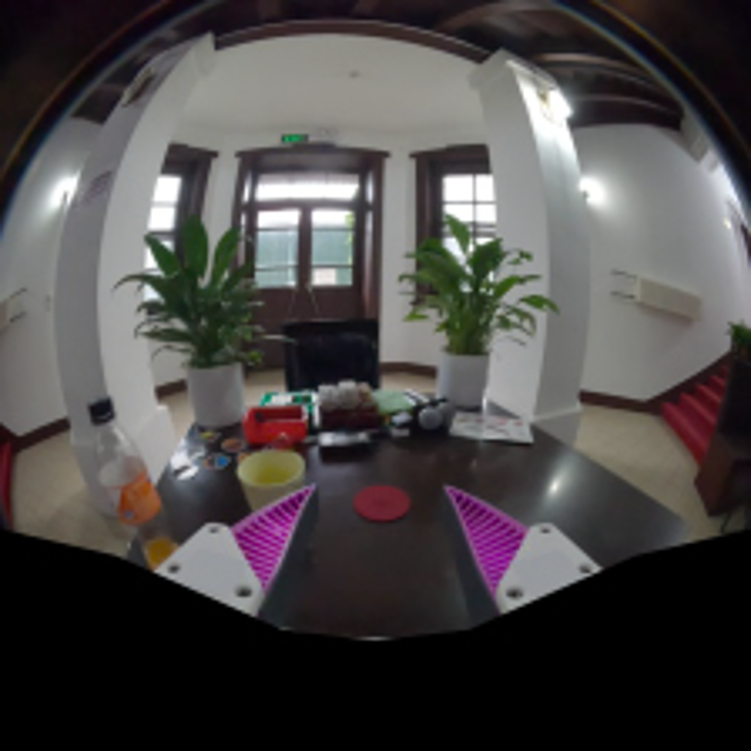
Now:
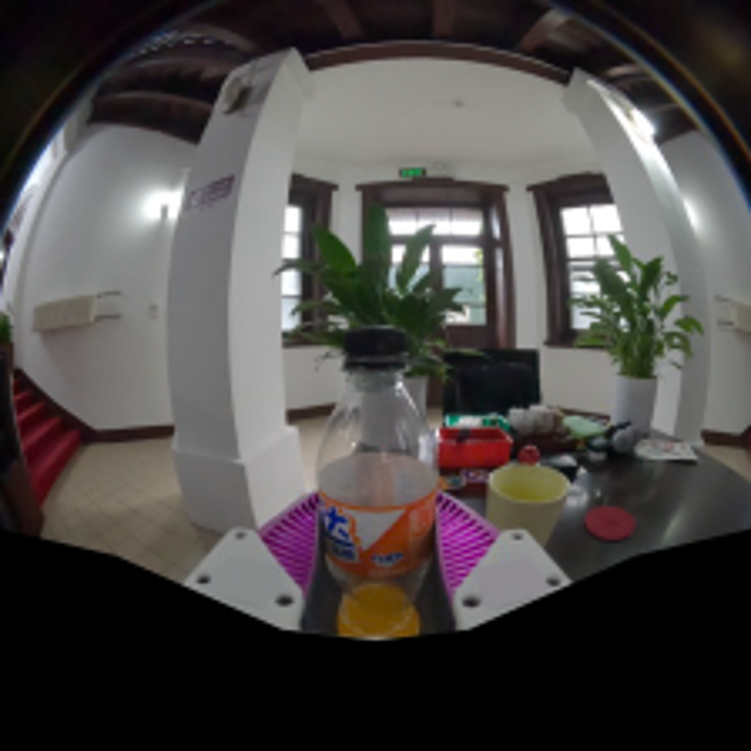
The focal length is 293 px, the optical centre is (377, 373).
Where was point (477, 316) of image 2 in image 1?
[344, 278]
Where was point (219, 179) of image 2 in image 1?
[101, 174]
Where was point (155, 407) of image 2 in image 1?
[54, 401]
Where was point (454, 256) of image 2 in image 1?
[325, 219]
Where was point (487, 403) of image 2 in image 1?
[322, 374]
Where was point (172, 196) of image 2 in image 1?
[72, 182]
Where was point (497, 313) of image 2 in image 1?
[364, 275]
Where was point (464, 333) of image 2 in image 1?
[330, 295]
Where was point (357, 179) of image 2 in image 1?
[237, 146]
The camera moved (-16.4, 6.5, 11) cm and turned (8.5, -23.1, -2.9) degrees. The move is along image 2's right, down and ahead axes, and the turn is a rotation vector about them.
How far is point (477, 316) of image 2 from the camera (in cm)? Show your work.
Same point in image 1: (344, 278)
Lens distortion: small
Without the rotation = (344, 278) rotated by (-8.5, 23.1, 2.9) degrees = (468, 323)
Shift in x = 468 - 477 = -9 px, too small to triangulate
Estimated depth ~ 364.7 cm
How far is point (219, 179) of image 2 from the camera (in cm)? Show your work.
Same point in image 1: (101, 174)
Lens distortion: too large to triangulate
Estimated depth ~ 102.3 cm
